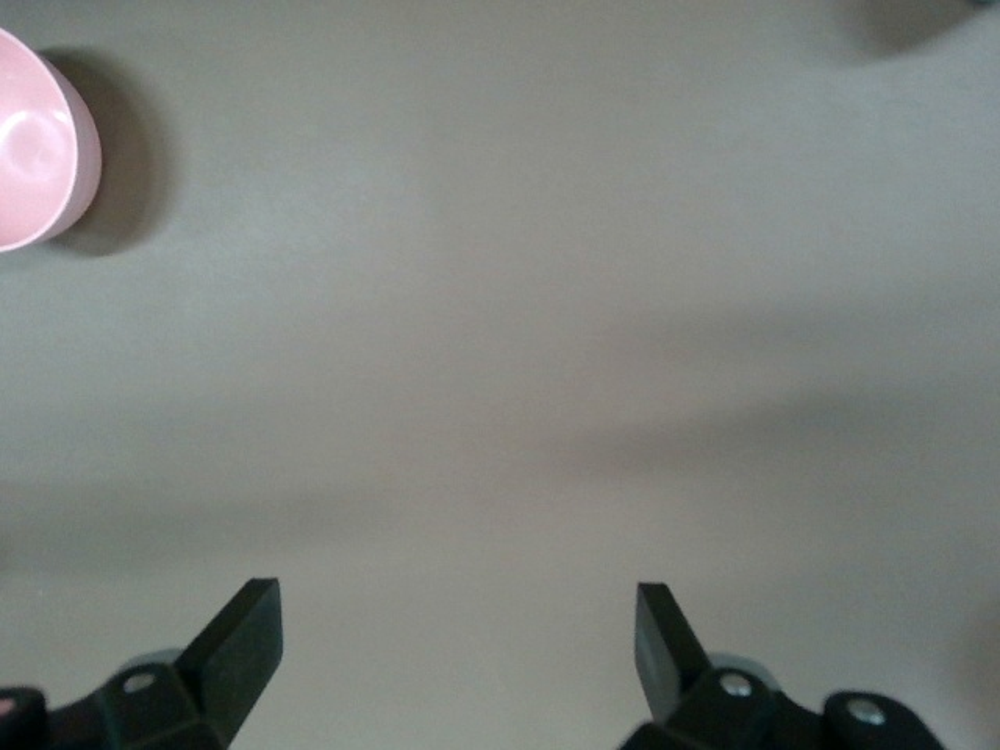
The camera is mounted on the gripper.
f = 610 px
the pink bowl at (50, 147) offset left or right of the jaws	left by 30cm
forward gap from the fingertips along the gripper's pointing direction to the pink bowl	27cm
hand-cam up/down offset from the gripper's centerline to the pink bowl	up by 19cm
